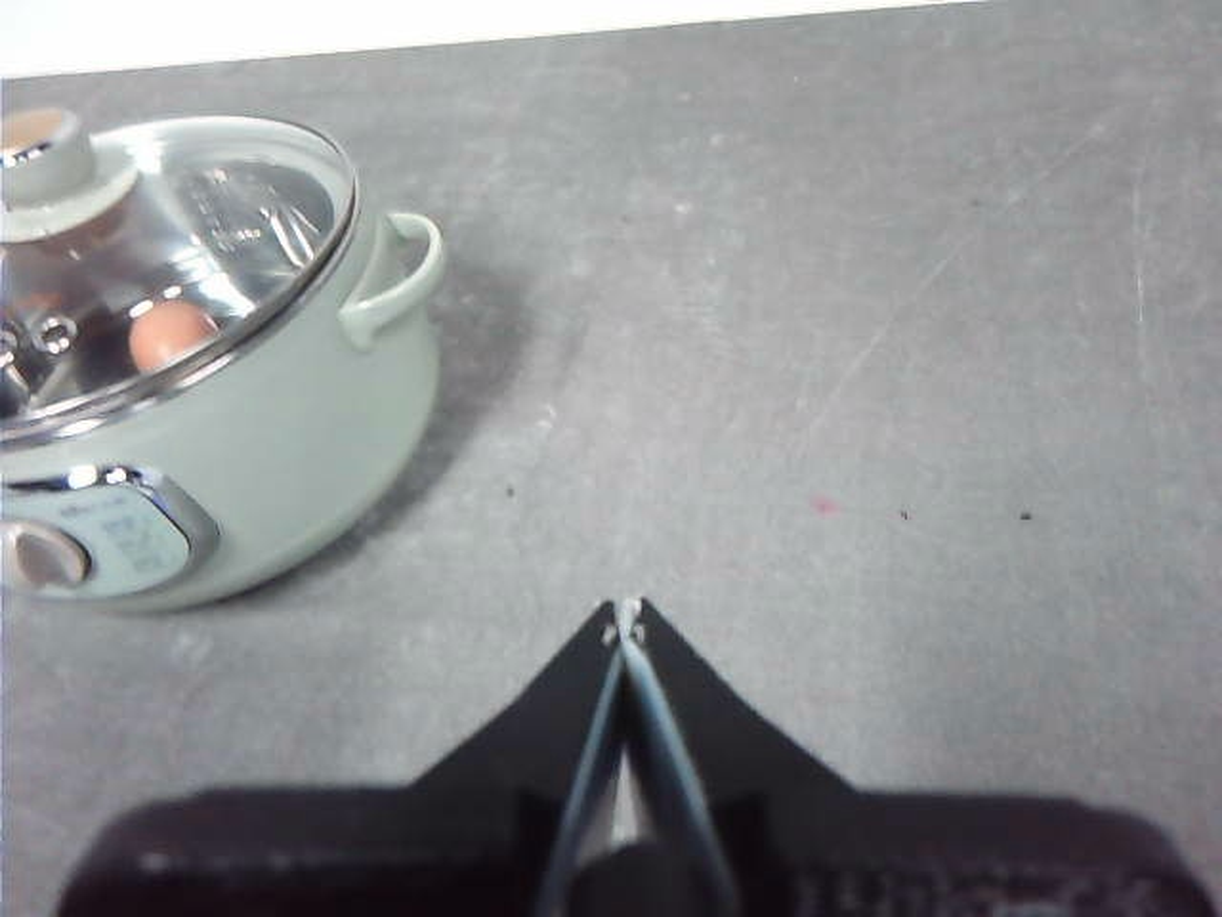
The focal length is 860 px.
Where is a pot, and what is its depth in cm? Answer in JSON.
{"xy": [251, 440], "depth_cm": 35.4}
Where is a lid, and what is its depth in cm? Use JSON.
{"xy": [212, 230], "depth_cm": 47.7}
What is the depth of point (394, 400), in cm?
41.1
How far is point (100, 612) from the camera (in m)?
0.430
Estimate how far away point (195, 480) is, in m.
0.350
